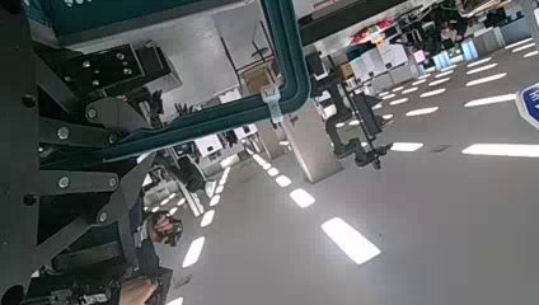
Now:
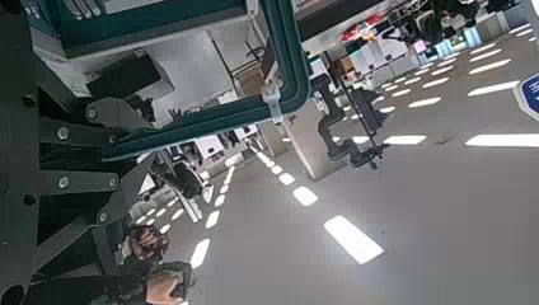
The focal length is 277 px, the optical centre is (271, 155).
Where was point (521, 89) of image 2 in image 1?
[522, 97]
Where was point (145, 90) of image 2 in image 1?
[154, 83]
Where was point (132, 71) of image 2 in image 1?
[142, 63]
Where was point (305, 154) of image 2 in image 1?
[304, 156]
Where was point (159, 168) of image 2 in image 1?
[165, 160]
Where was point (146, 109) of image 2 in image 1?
[155, 102]
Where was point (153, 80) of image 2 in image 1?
[162, 73]
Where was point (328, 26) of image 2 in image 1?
[343, 26]
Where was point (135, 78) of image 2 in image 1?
[145, 70]
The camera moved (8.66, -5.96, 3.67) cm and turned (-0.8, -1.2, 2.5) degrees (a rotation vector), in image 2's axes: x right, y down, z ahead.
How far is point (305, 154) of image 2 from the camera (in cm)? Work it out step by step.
Same point in image 1: (304, 156)
Lens distortion: small
With the camera's turn undone = (304, 156) rotated by (0.8, 1.2, -2.5) degrees = (310, 151)
Disparity in x = 310 − 305 = 5 px, too small to triangulate
Depth by eye ≈ 565.8 cm
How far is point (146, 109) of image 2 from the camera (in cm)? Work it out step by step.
Same point in image 1: (155, 102)
Lens distortion: small
With the camera's turn undone = (155, 102) rotated by (0.8, 1.2, -2.5) degrees = (159, 103)
Disparity in x = 159 − 146 = 13 px
Pixels from centre = 159 − 271 = -112 px
Depth = (focal length × move right − pixels from centre × move ahead) / disparity = (277 × 8.66 − (-112) × 3.67) / 13 = (2398.82 − (-411.04)) / 13 = 2809.86 / 13 = 216.1 cm
